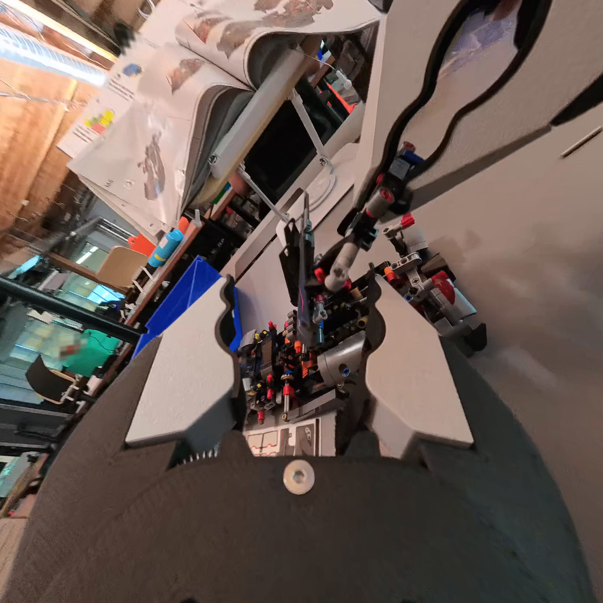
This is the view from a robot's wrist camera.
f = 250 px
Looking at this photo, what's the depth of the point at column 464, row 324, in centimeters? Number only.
14.7

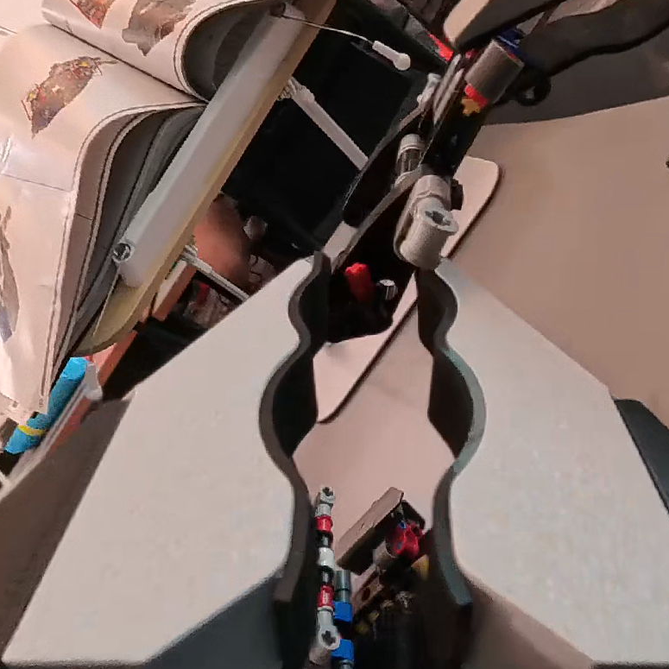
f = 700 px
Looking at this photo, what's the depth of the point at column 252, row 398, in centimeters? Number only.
9.5

